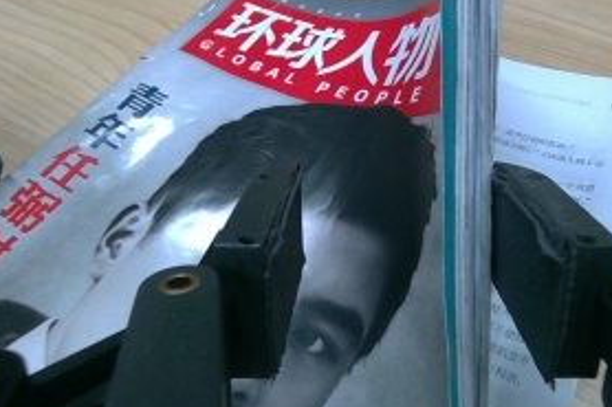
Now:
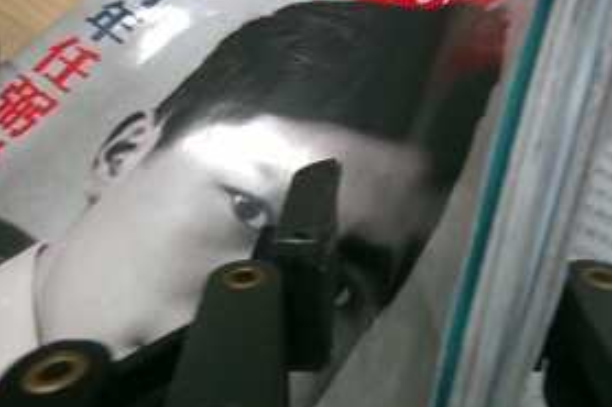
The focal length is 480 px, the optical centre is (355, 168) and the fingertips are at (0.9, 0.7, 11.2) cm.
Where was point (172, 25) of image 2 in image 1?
[159, 131]
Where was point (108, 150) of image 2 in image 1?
[109, 237]
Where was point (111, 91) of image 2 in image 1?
[108, 188]
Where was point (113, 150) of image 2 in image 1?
[112, 237]
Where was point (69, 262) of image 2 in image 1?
[77, 333]
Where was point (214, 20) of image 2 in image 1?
[193, 126]
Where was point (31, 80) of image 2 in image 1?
[39, 183]
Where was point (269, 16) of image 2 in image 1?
[239, 120]
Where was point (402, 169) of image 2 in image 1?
[357, 245]
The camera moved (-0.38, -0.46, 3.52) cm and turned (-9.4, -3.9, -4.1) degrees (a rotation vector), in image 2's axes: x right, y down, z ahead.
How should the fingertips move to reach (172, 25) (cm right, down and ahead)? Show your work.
In image 1: (159, 131)
Lens distortion: small
Corrected for the turn = (159, 131) rotated by (9.4, 3.9, 4.1) degrees = (197, 39)
Parallax in x = 197 - 172 = 25 px
Pixels from centre = 197 - 355 = -158 px
Depth = (focal length · move right - pixels from centre · move ahead) / parallax = (480 · (-0.38) - (-158) · 3.52) / 25 = (-182.4 - (-556.16)) / 25 = 373.76 / 25 = 15.0 cm
Right of the camera = (x - centre x) · depth / focal length = (172 - 355) · 15.0 / 480 = -5.7 cm
Down from the camera = (y - centre y) · depth / focal length = (25 - 168) · 15.0 / 480 = -4.5 cm
From the fingertips = (right, down, depth) - fingertips = (-5.7, -4.5, 15.0) - (0.9, 0.7, 11.2) = (-6.6, -5.2, 3.8) cm
Is that point where the fingertips would close? no
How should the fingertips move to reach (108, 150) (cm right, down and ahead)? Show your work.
In image 1: (109, 237)
Lens distortion: small
Corrected for the turn = (109, 237) rotated by (9.4, 3.9, 4.1) degrees = (149, 141)
Parallax in x = 149 - 108 = 41 px
Pixels from centre = 149 - 355 = -206 px
Depth = (focal length · move right - pixels from centre · move ahead) / parallax = (480 · (-0.38) - (-206) · 3.52) / 41 = (-182.4 - (-725.12)) / 41 = 542.72 / 41 = 13.2 cm
Right of the camera = (x - centre x) · depth / focal length = (108 - 355) · 13.2 / 480 = -6.8 cm
Down from the camera = (y - centre y) · depth / focal length = (150 - 168) · 13.2 / 480 = -0.5 cm
From the fingertips = (right, down, depth) - fingertips = (-6.8, -0.5, 13.2) - (0.9, 0.7, 11.2) = (-7.7, -1.2, 2.0) cm
Is that point where the fingertips would close? no
